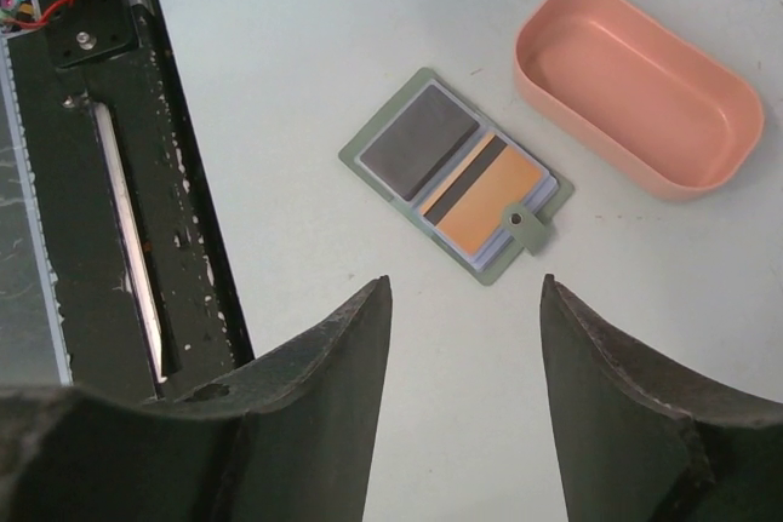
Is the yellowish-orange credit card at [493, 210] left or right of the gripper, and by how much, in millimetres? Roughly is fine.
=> 20 millimeters to the right
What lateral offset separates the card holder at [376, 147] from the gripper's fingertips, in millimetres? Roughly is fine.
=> 72 millimeters to the left
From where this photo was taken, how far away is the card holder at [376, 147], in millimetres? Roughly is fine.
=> 415 millimeters
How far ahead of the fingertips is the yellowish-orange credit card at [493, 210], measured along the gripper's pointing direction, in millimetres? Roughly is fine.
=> 181 millimeters
